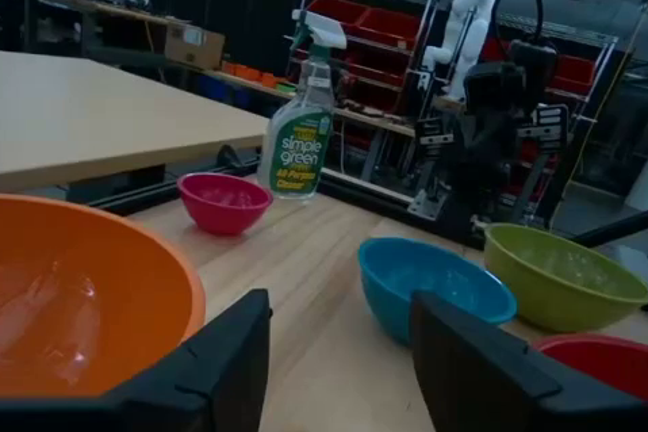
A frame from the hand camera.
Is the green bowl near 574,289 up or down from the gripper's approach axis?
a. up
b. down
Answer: b.
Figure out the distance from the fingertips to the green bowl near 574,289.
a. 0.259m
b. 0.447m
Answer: b.
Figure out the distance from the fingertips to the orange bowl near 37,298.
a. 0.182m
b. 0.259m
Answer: b.
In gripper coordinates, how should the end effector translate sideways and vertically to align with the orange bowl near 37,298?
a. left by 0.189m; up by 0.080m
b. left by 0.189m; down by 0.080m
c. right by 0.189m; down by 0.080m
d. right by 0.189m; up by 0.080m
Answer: b.
